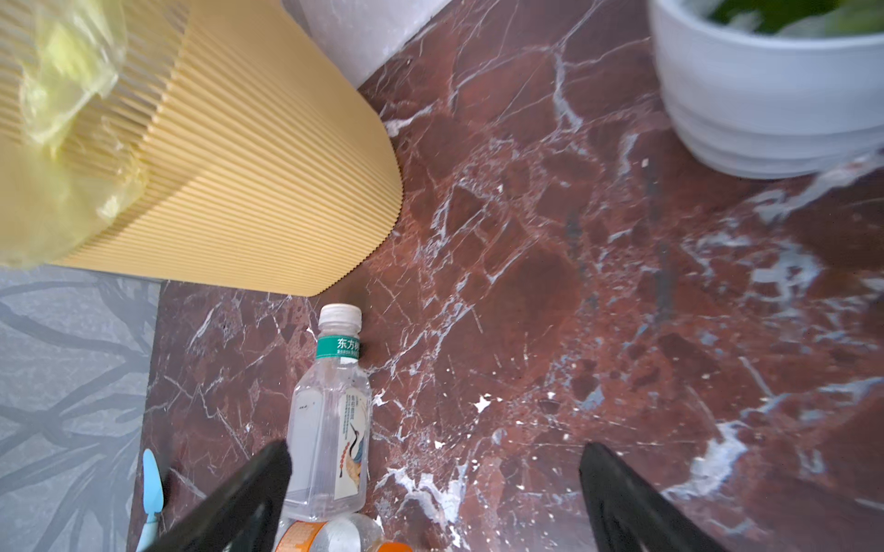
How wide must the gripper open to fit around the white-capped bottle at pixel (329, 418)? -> about 6.7 cm
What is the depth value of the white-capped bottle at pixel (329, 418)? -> about 25.3 cm
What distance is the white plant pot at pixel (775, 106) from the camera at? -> about 11.1 cm
